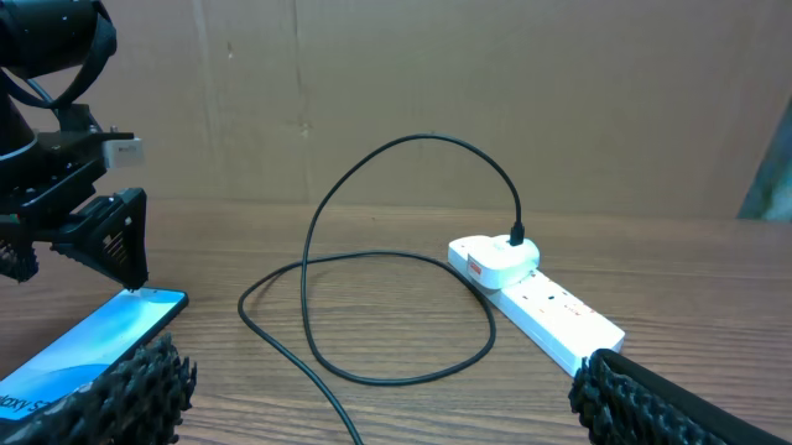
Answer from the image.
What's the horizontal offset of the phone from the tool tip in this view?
That's 9.8 inches to the left.
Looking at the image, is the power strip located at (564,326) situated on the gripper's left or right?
It's right for the power strip.
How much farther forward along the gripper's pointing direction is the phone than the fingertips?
The phone: 8.8 inches.
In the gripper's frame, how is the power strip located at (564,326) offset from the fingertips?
Shift 5.7 inches to the right, 6.0 inches down and 8.0 inches forward.
